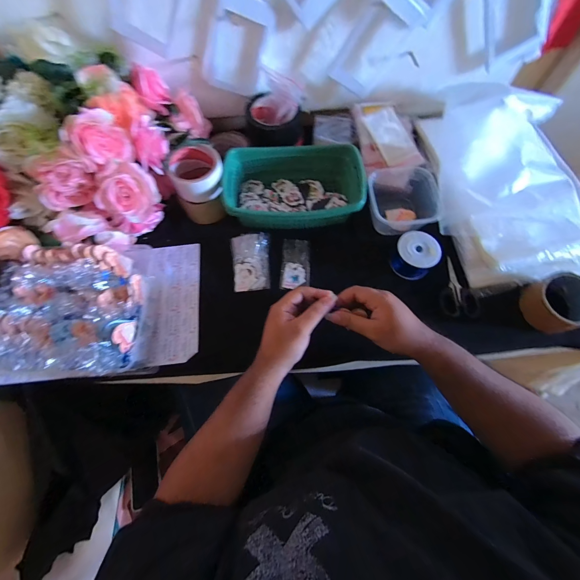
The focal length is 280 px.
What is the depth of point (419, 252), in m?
0.465
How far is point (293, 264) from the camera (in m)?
0.512
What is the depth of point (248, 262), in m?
0.499
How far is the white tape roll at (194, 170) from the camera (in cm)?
49.9
